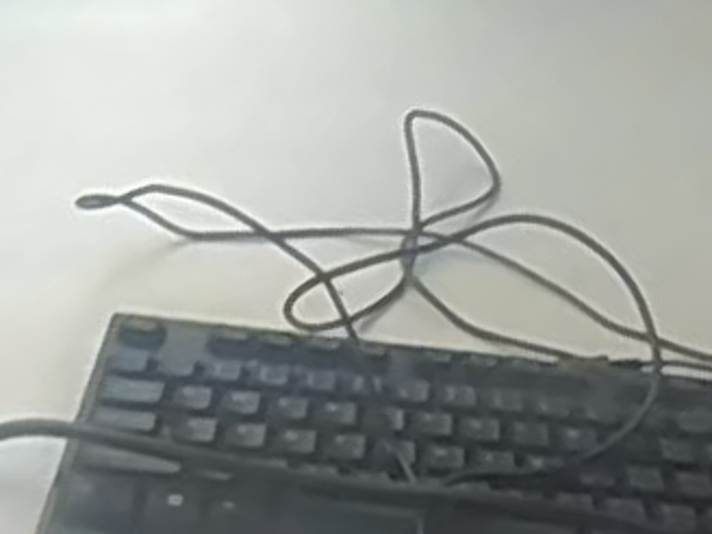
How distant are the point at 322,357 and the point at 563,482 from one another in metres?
0.11

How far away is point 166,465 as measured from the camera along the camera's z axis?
1.693 ft

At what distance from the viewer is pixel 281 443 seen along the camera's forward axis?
0.54 meters

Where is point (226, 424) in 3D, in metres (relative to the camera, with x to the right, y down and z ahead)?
(-0.050, 0.060, 0.542)

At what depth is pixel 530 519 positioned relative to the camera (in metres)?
0.50

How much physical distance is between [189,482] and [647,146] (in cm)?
55.0

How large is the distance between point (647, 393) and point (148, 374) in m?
0.21

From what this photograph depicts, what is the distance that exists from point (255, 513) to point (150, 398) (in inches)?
2.81

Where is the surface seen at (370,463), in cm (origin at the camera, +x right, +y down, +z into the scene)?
(0.5, 7.4, 53.2)

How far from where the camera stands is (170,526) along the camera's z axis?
0.50m

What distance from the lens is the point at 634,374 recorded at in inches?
23.48

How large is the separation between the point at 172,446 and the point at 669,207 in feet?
1.73

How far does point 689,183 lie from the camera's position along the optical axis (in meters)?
0.94

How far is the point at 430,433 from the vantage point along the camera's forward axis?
55.2 centimetres

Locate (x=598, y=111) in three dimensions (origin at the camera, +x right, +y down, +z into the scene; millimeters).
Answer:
(176, -113, 1008)

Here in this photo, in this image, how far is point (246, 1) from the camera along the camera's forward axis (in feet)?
3.30

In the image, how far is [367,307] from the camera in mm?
680

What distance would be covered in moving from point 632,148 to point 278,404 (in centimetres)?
49.7
